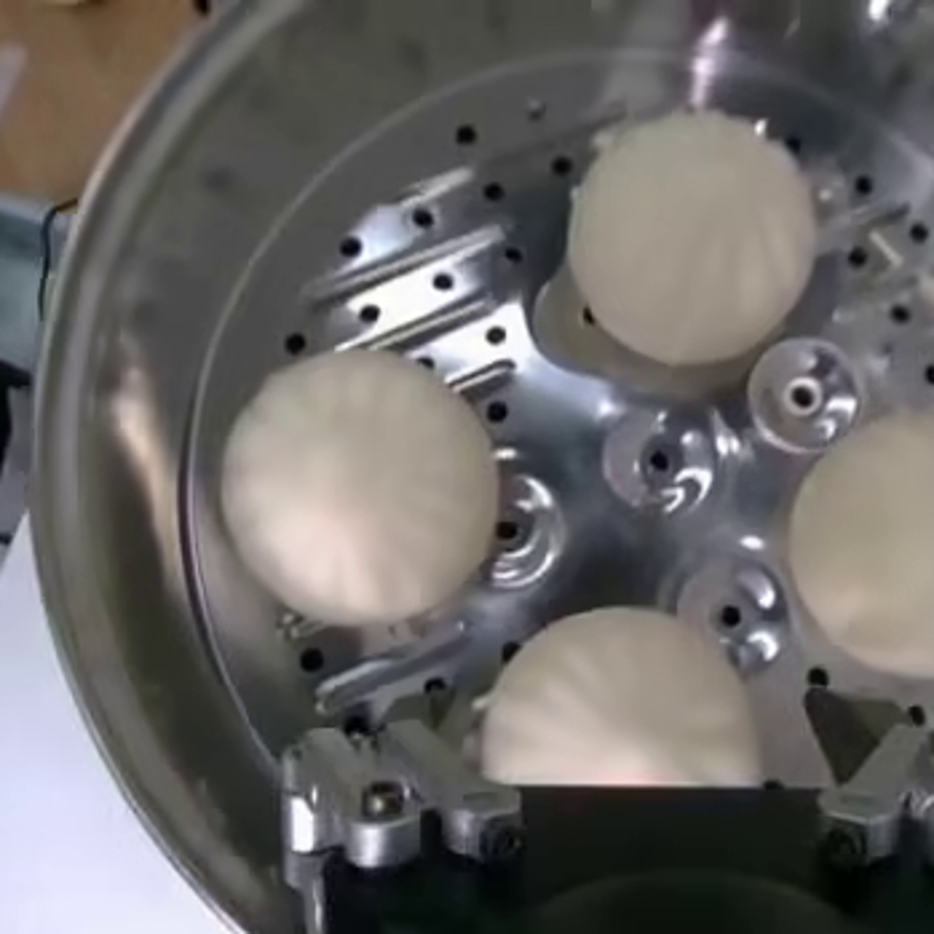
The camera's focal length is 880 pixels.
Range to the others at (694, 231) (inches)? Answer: 9.7
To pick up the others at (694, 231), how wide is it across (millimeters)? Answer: 73
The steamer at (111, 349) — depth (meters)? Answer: 0.212
